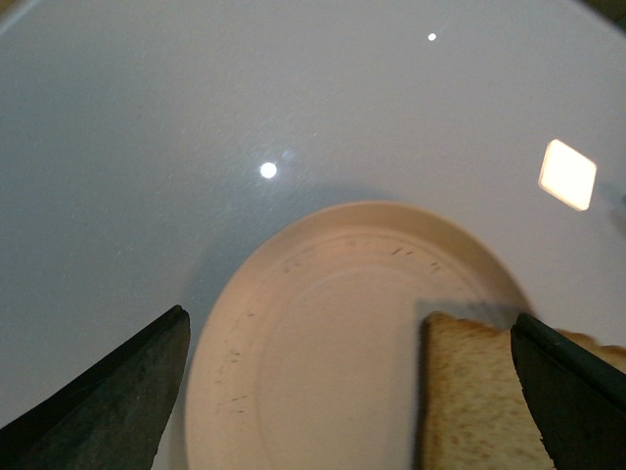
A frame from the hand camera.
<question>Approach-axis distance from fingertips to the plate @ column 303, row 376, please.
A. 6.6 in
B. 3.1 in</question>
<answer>B.</answer>
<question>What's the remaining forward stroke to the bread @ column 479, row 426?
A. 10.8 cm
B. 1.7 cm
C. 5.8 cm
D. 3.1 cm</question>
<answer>C.</answer>
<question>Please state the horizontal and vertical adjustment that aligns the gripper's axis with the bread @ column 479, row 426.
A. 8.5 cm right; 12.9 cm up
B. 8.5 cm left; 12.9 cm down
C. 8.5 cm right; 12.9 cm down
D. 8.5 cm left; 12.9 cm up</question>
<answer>C.</answer>
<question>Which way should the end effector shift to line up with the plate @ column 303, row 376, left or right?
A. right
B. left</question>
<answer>B.</answer>
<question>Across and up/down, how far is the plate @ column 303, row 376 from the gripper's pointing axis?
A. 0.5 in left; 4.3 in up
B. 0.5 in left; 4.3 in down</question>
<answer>B.</answer>
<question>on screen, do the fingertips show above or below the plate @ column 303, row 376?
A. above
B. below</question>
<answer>A.</answer>
